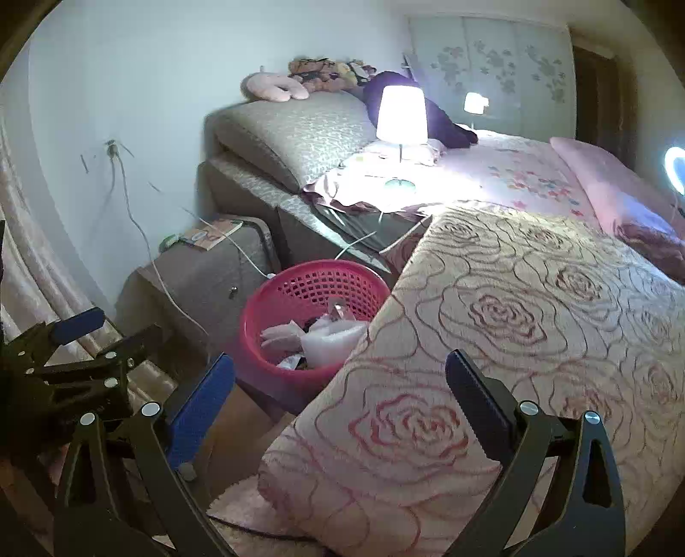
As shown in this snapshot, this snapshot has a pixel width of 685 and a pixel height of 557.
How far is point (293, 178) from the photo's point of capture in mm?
908

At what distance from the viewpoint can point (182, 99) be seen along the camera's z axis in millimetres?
758

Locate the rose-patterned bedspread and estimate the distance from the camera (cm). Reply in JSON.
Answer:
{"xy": [514, 325], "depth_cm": 20.1}

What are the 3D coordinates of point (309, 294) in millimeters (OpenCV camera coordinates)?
(-52, 21, 441)

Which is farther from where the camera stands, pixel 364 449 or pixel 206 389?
pixel 364 449

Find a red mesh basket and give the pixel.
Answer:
(317, 274)

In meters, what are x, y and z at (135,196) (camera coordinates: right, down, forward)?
(-0.788, -0.328, 0.751)

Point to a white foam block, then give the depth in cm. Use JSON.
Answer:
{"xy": [330, 339], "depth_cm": 31.2}

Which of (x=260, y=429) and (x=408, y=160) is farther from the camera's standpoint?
(x=408, y=160)

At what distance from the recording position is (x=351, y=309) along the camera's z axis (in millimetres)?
444

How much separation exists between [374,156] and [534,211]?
0.74m

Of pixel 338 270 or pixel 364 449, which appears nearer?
pixel 364 449

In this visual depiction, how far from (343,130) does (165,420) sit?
131.1 centimetres

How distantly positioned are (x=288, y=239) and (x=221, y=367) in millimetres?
892

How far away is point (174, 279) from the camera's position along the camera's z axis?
2.343ft

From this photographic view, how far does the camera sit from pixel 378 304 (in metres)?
0.37

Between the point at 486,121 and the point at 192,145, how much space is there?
3.37 meters

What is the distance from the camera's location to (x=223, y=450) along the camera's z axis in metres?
0.69

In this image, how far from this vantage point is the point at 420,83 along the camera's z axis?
8.517ft

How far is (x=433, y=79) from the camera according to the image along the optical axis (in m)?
2.55
